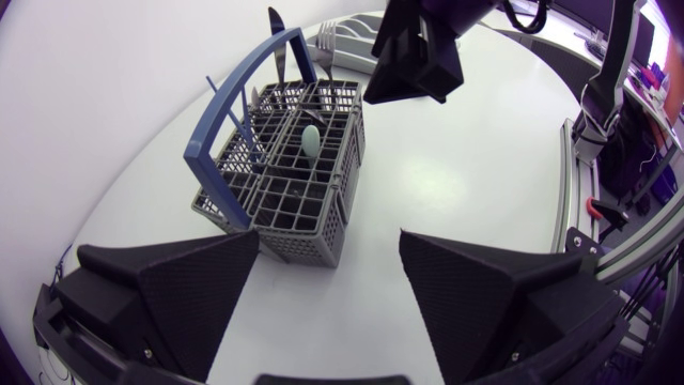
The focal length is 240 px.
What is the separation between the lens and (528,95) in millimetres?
414

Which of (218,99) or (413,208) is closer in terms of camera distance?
(218,99)

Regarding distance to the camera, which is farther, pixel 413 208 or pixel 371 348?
pixel 413 208

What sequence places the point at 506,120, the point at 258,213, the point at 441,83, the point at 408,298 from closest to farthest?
the point at 441,83, the point at 258,213, the point at 408,298, the point at 506,120

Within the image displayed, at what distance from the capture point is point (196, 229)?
351 millimetres

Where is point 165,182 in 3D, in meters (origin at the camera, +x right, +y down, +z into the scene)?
(-0.358, 0.017, 0.432)

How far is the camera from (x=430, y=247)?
7.9 cm

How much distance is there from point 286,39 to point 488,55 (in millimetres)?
625

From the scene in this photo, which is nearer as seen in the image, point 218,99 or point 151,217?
point 218,99

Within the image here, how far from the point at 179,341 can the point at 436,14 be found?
20.3cm

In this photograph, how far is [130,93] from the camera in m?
0.446

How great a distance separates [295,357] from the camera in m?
0.224

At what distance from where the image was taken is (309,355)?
0.736 ft

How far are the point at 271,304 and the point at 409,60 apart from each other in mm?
297

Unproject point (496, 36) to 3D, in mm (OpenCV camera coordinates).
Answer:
(587, -491, 611)

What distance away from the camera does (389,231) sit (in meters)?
0.303

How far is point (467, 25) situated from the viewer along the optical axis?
0.124 meters

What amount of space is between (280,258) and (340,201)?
10.0cm

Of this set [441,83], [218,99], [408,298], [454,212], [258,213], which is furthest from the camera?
[454,212]

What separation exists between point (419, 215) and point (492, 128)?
237mm

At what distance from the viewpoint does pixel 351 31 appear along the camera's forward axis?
1.986ft

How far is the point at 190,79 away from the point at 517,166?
817mm

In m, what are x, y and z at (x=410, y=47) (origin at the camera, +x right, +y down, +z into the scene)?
(0.048, -0.078, 0.128)
